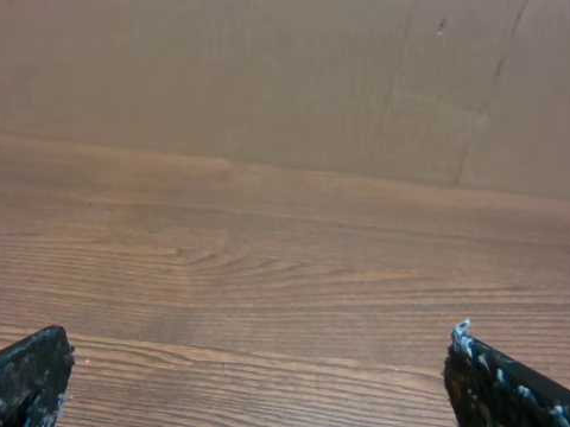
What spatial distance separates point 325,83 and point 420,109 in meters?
0.149

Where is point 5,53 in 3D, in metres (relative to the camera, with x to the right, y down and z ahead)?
(-0.410, -0.234, 0.539)

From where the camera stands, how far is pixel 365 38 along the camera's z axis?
53.9 cm

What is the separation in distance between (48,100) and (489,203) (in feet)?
2.272

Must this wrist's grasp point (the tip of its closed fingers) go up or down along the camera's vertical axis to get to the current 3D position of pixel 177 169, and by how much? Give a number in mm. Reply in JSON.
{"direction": "up", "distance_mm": 99}

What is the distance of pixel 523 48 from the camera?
548 mm

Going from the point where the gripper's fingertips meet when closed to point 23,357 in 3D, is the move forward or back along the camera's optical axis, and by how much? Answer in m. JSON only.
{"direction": "back", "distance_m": 0.021}

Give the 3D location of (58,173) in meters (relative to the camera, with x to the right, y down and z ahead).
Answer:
(-0.303, -0.053, 0.498)

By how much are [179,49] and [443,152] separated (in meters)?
0.430

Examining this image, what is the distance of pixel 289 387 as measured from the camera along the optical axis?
0.275 meters

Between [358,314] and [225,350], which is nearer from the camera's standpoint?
[225,350]

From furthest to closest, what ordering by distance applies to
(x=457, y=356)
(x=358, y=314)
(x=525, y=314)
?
(x=525, y=314) → (x=358, y=314) → (x=457, y=356)

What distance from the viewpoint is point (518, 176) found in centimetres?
64.4

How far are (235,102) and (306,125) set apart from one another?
0.373 feet

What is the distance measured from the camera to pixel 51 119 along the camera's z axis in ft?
1.920

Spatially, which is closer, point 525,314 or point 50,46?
point 525,314

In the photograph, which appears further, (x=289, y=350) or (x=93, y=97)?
(x=93, y=97)

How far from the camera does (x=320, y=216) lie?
0.491m

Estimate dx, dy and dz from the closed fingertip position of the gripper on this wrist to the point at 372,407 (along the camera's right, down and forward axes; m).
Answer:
(0.067, 0.102, 0.176)

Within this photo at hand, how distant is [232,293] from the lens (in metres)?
0.348

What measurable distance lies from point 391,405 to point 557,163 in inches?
21.68

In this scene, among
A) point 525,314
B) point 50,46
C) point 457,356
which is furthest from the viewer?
point 50,46

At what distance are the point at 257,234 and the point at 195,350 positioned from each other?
17.2cm

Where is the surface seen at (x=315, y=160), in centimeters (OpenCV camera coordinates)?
(4.8, -8.5, 62.5)

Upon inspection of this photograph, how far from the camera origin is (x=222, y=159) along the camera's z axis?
0.608 metres

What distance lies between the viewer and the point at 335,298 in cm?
36.4

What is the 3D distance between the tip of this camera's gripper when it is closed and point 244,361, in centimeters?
21.0
